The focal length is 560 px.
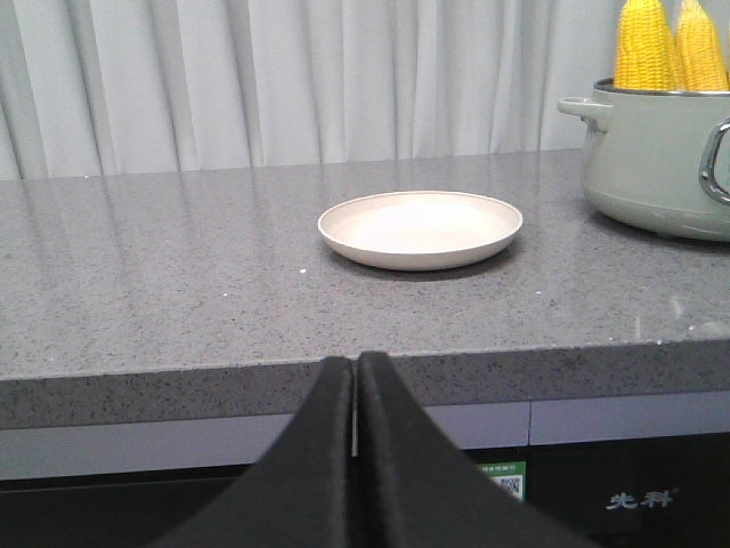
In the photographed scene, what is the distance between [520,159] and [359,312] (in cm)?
58.7

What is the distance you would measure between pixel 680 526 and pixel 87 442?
448 millimetres

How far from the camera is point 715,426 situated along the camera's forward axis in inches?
16.00

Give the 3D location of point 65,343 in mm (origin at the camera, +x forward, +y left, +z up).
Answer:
(415, 207, -67)

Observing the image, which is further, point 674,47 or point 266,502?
point 674,47

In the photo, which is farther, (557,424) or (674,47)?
(674,47)

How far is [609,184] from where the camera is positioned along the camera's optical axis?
54.2 cm

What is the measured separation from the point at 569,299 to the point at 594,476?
13.0cm

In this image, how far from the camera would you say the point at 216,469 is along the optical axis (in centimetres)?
41.1

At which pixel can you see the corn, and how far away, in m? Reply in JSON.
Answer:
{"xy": [670, 46], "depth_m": 0.547}

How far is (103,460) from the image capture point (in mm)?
404

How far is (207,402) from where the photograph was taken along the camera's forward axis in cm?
38.2

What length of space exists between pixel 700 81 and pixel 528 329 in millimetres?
389

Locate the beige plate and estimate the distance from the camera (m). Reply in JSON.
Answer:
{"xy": [420, 227], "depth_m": 0.592}

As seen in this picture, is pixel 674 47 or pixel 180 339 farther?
pixel 674 47

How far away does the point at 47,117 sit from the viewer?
0.947 metres

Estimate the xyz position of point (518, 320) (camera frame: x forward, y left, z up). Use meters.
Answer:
(0.405, -0.120, -0.049)

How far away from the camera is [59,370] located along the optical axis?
37.9 cm

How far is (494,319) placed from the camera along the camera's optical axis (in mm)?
409
